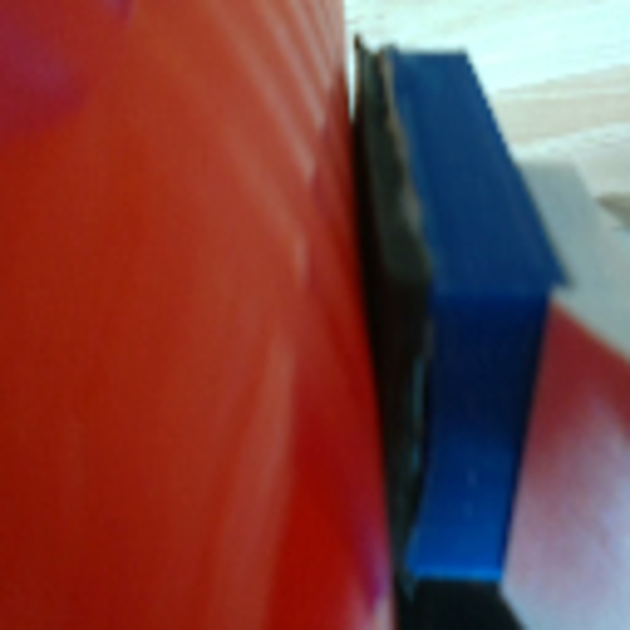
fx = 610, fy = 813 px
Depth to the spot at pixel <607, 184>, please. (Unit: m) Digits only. 0.456
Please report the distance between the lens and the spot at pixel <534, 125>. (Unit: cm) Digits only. 43.7
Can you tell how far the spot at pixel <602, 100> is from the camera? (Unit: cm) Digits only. 42.2
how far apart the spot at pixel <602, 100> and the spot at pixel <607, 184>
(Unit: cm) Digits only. 5.4
